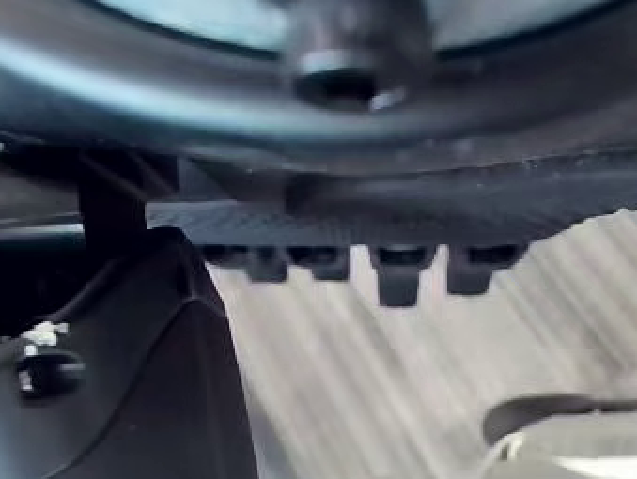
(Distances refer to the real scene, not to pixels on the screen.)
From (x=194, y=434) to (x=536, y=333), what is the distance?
56.2 centimetres

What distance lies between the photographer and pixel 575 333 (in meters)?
0.551

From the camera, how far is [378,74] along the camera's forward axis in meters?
0.049

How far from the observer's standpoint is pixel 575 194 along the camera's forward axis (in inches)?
2.80

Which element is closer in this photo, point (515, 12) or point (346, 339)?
point (515, 12)

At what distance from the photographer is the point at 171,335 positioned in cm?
6.0

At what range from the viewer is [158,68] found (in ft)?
0.166

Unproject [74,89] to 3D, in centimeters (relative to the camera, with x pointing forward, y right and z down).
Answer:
(5.1, -2.1, -1.3)

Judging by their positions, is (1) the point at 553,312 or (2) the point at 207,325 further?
(1) the point at 553,312

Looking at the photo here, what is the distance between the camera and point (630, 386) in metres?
0.526

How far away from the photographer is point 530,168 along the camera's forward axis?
66mm

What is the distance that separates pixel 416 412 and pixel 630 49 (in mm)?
599

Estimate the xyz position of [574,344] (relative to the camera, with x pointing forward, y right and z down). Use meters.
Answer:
(0.551, 0.250, 0.103)

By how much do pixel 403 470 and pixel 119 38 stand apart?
0.632 meters

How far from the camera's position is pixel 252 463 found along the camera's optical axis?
0.247 ft

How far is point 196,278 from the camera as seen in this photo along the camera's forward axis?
0.067m

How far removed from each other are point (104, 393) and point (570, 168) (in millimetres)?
55

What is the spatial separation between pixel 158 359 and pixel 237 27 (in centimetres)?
3.2

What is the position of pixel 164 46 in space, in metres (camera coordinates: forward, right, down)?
(0.051, -0.013, -0.016)

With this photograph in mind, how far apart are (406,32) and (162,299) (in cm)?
3.5

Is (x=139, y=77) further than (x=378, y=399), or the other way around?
(x=378, y=399)
